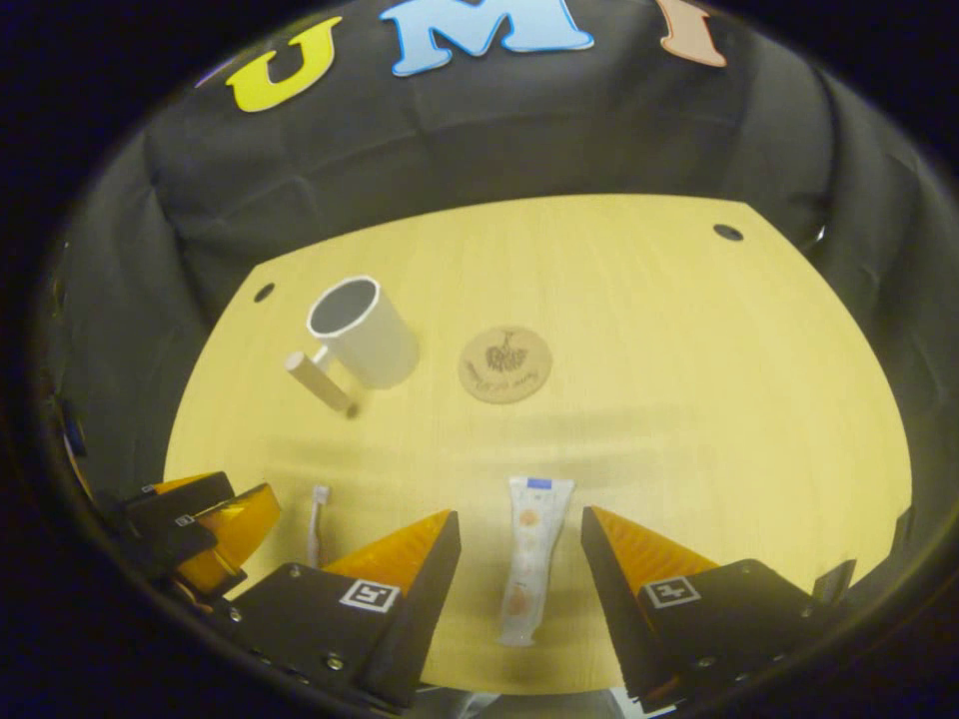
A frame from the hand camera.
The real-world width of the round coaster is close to 9.3 cm.
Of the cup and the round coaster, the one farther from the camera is the round coaster.
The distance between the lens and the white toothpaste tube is 24.3 cm.
